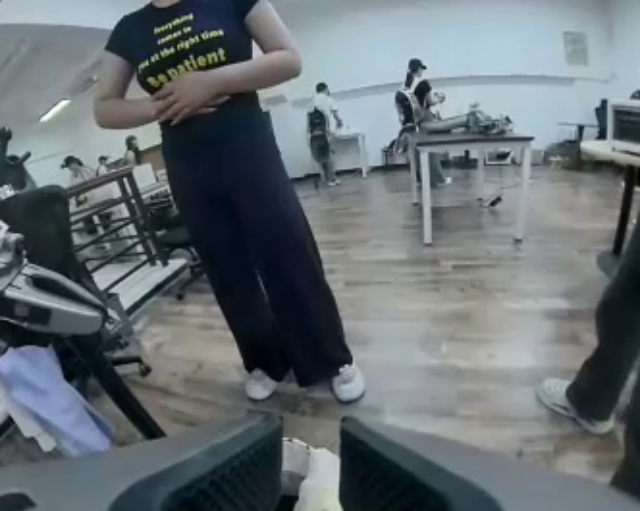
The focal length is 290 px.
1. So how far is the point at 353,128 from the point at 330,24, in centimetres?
approx. 172.4 cm
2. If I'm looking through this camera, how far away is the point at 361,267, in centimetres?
approx. 195.3 cm
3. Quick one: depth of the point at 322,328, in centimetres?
approx. 97.1 cm
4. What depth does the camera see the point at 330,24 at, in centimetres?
approx. 397.5 cm
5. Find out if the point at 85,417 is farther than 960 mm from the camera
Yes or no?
no
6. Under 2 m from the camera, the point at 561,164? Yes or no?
no
